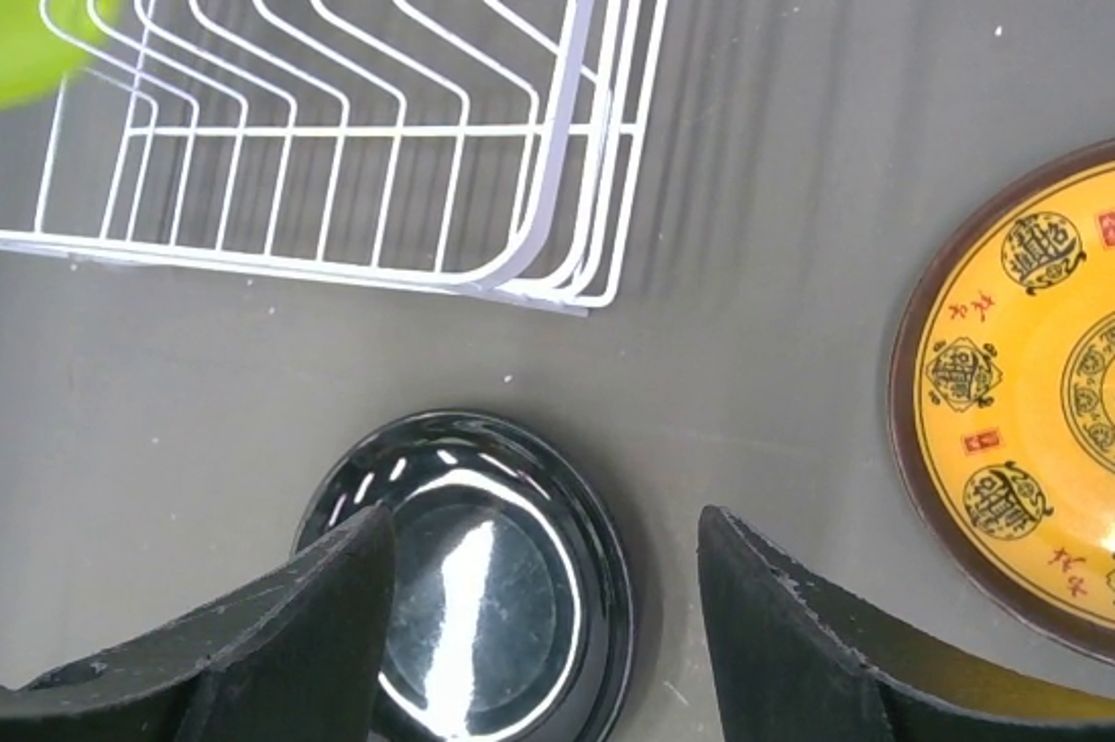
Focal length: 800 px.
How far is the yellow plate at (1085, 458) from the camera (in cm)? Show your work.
Actual size ≈ 14.1 cm
Edge pixels: (1051, 163), (1051, 633)
Size in pixels = 633 − 163 = 470 px
Depth = focal length × actual size / size in pixels = 800 × 14.1 / 470 = 24.0 cm
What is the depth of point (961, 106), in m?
0.26
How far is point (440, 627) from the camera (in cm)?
30.9
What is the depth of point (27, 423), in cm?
42.8
